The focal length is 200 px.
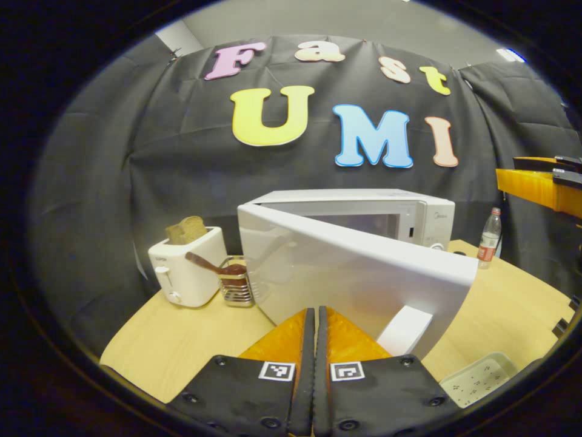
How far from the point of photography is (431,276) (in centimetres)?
8.4

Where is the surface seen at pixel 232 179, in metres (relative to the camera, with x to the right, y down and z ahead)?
(-0.226, -0.165, 0.705)

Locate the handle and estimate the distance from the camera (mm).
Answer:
(407, 328), 82 mm

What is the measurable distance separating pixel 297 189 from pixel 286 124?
0.297 m

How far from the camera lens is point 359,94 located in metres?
0.660

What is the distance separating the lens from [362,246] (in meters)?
0.130

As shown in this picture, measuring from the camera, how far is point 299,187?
0.729m

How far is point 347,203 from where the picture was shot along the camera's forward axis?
340 millimetres

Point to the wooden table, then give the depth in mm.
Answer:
(191, 340), 288 mm

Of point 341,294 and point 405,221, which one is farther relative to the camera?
point 405,221

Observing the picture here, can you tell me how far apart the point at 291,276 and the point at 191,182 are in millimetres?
671

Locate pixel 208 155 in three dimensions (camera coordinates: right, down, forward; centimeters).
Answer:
(-33.2, -27.7, 68.0)

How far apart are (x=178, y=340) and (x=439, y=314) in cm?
45.1

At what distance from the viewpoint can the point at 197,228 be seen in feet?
1.642

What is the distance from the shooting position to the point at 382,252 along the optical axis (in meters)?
0.117

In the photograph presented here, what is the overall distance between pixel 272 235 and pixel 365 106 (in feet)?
2.614

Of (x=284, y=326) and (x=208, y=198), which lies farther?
(x=208, y=198)

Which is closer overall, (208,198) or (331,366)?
(331,366)

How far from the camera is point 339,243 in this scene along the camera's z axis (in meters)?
0.147
